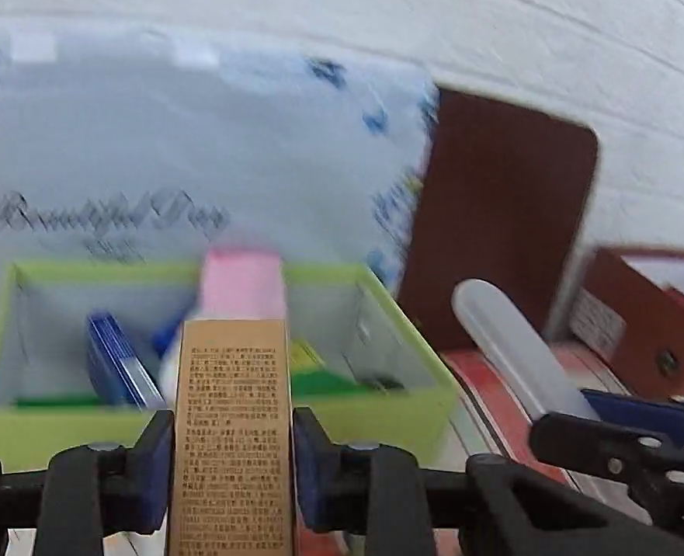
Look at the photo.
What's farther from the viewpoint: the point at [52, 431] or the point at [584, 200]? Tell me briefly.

The point at [584, 200] lies farther out.

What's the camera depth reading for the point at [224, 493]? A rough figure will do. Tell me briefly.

The camera is 12 centimetres from the point at [224, 493].

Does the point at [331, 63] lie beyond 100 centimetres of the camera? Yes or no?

no

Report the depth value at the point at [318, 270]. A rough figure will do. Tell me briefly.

It's roughly 46 centimetres from the lens.

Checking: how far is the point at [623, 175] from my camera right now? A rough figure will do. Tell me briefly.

I'd say 59 centimetres.

